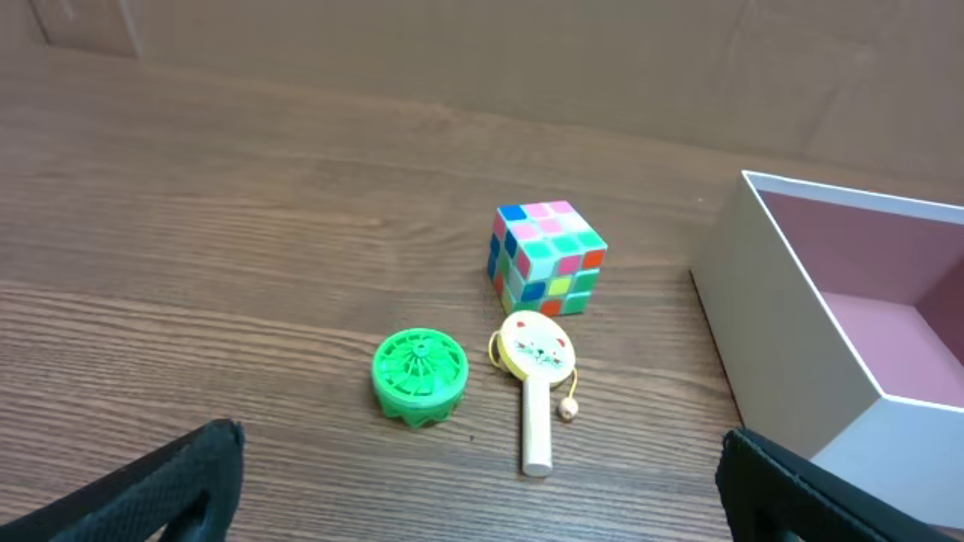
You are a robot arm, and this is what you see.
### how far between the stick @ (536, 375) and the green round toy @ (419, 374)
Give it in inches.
2.6

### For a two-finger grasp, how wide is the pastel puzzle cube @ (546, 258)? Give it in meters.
0.077

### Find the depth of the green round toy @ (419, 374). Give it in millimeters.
261

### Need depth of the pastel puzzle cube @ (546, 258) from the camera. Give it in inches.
11.6

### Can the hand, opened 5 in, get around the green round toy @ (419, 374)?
Yes

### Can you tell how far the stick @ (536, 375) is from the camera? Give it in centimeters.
27.8

